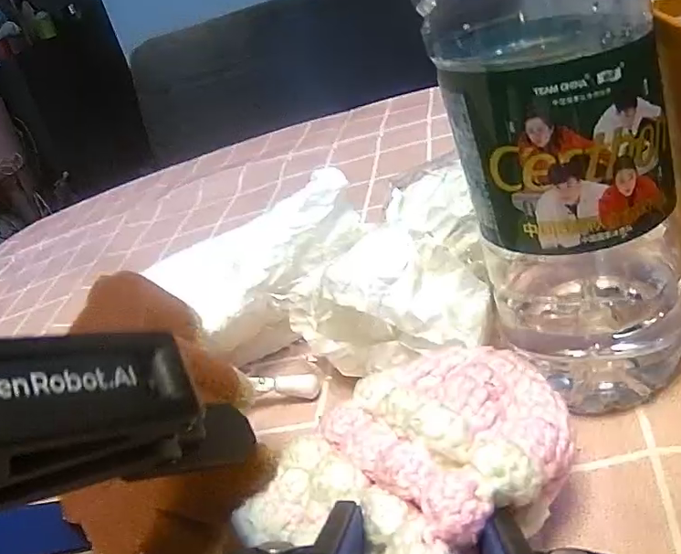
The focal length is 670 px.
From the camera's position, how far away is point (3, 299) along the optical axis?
541 mm

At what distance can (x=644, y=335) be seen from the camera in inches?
7.47

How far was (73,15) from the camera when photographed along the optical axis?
10.740 feet

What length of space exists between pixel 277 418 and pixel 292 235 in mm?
73

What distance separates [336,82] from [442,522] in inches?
22.76

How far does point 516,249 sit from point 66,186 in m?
3.011

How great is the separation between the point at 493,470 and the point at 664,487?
0.228 ft

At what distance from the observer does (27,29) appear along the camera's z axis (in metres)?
2.938

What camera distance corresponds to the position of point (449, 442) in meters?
0.144

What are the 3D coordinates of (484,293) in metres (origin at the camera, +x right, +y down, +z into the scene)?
(0.050, 0.006, 0.238)

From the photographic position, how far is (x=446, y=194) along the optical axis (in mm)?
265

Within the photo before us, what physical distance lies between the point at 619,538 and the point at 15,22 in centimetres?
349.3

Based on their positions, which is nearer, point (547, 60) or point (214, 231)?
point (547, 60)

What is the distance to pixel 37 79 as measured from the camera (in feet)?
9.169

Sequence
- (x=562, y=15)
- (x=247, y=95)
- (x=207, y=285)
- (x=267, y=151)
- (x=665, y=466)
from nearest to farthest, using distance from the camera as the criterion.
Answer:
(x=562, y=15) → (x=665, y=466) → (x=207, y=285) → (x=267, y=151) → (x=247, y=95)

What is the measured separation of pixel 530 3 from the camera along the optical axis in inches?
5.79

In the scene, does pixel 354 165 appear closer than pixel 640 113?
No

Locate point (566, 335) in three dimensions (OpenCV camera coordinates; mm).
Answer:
(67, 16, 195)

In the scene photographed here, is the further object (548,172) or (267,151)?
(267,151)

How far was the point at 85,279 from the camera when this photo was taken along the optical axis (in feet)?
1.632

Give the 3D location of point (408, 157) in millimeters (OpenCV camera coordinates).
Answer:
(45, -81, 460)

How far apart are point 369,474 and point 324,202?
0.152 metres

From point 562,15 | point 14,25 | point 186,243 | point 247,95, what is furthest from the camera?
point 14,25
